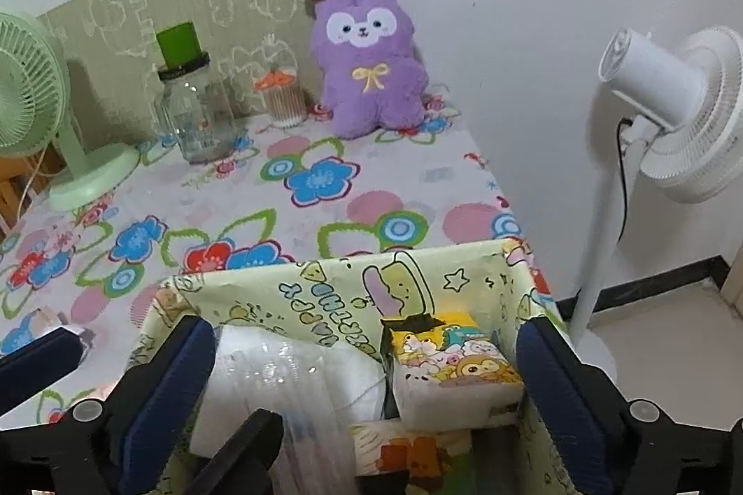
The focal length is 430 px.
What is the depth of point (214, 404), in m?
0.176
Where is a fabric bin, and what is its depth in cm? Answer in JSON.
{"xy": [311, 302], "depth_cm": 22.2}
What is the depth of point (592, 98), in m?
0.675
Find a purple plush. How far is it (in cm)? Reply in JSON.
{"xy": [362, 43], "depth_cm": 50.6}
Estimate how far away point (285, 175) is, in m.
0.489
